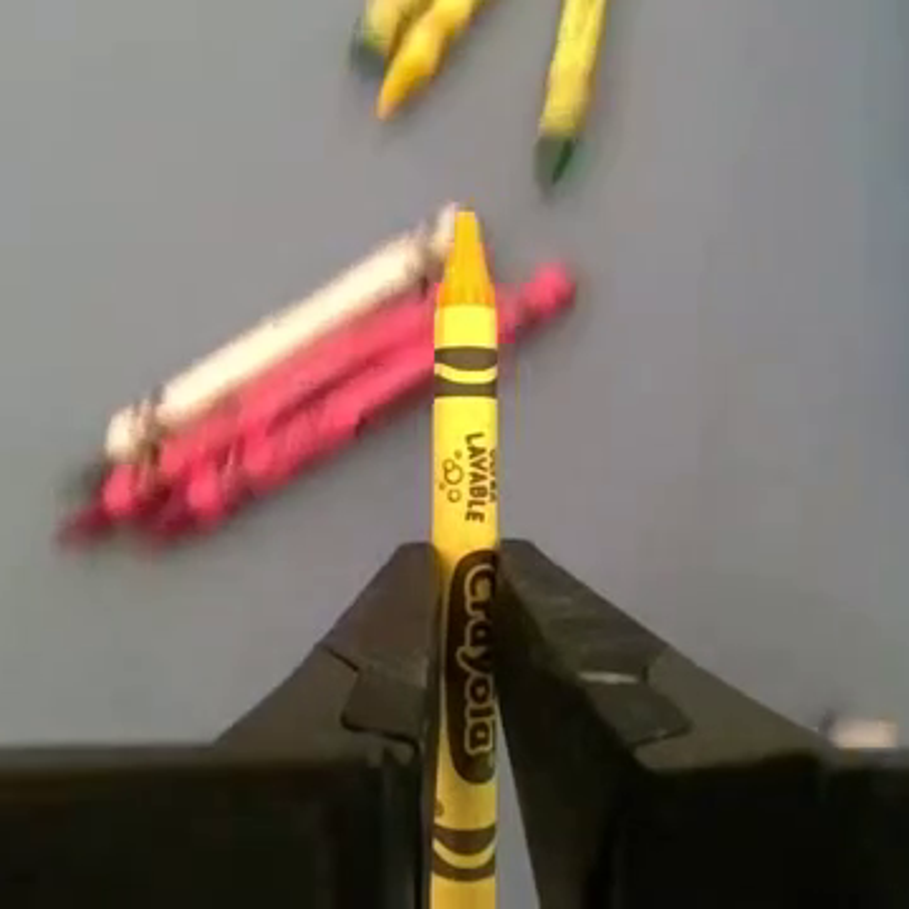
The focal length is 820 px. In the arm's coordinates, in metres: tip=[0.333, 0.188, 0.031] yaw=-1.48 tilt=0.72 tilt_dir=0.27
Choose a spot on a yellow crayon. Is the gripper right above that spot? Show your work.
Yellow crayon: pixel (460, 433)
Spot straight below the gripper: (479, 625)
Error right in the picture ≈ 0.000 m
Error up in the picture ≈ 0.016 m
Picture right, in the arm's axes = (cos(yaw), sin(yaw)) = (cos(-1.48), sin(-1.48)) = (0.091, -0.996)
Picture up, in the arm's axes = (-sin(yaw), cos(yaw)) = (0.996, 0.091)
Move = error right * picture right + error up * picture up = 0.000 * (0.091, -0.996) + 0.016 * (0.996, 0.091) = (0.016, 0.001) m
Goal = tip + move = (0.333, 0.188) + (0.016, 0.001) = (0.349, 0.189) m
Length of the move = sqrt(0.016^2 + 0.001^2) = 0.016 m
Lined up (within 0.02 m)? 0.016 < 0.02, so yes
